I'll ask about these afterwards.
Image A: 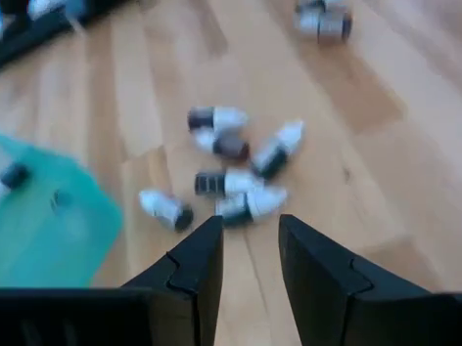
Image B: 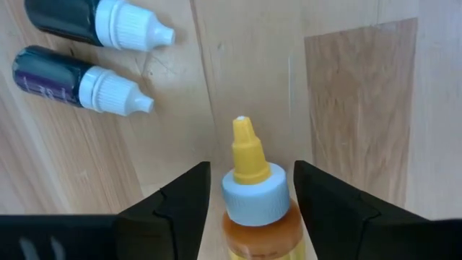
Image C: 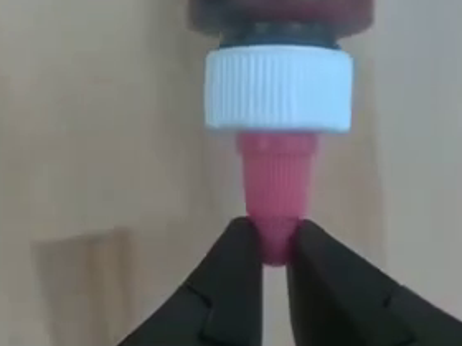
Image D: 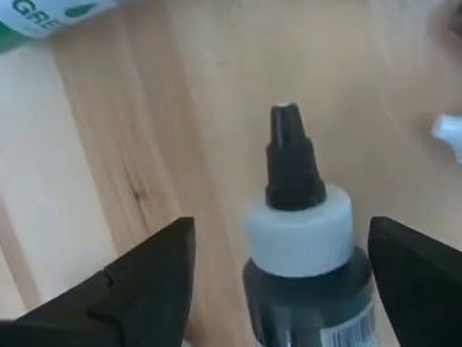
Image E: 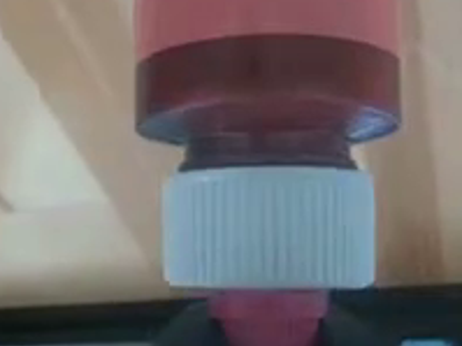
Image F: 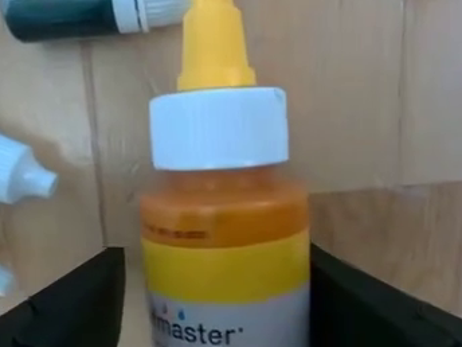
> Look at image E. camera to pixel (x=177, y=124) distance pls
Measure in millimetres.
94 mm from the camera.
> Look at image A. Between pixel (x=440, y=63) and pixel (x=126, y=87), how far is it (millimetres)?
My estimate is 286 mm.
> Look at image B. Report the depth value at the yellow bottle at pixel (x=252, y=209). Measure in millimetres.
About 90 mm.
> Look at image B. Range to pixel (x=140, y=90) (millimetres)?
103 mm.
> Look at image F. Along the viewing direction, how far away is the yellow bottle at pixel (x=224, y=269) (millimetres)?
I'd say 75 mm.
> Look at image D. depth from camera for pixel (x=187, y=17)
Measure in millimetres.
112 mm or so.
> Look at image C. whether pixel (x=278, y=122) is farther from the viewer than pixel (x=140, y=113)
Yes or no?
No.
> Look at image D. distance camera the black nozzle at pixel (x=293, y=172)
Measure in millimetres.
It's roughly 98 mm from the lens.
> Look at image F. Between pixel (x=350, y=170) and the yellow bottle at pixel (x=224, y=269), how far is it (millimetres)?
43 mm or so.
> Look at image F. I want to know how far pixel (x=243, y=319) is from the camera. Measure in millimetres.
77 mm from the camera.
